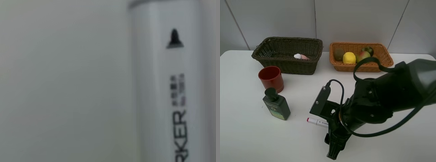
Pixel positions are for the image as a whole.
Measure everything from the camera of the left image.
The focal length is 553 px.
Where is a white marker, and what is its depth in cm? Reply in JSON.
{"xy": [170, 138], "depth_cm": 13.4}
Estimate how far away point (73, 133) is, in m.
0.146
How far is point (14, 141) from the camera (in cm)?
14.5
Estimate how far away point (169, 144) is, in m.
0.135
